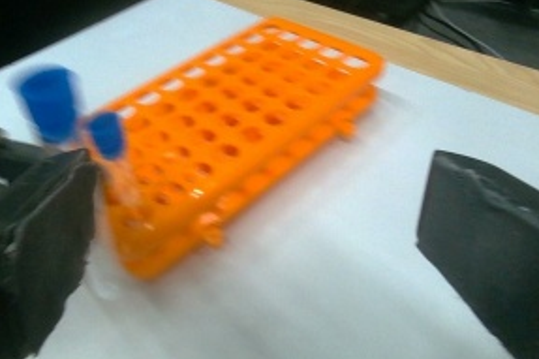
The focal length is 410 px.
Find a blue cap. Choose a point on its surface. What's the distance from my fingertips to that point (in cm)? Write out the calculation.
Where the fingertips would meet: at (247, 173), depth ~ 11.2 cm
Blue cap: at (106, 134), depth ~ 18.0 cm
Forward = object depth - fingertip depth = 18.0 - 11.2 = 6.8 cm
Right of the fingertips ~ -5.7 cm
Down from the fingertips ~ -1.3 cm
Total distance = sqrt(forward**2 + right**2 + down**2) = sqrt(6.8**2 + (-5.7)**2 + (-1.3)**2) = 9.0 cm
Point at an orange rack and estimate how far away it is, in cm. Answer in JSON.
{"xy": [233, 117], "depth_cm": 28.3}
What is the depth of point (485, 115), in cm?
32.1
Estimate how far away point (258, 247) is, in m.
0.260
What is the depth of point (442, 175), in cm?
8.6
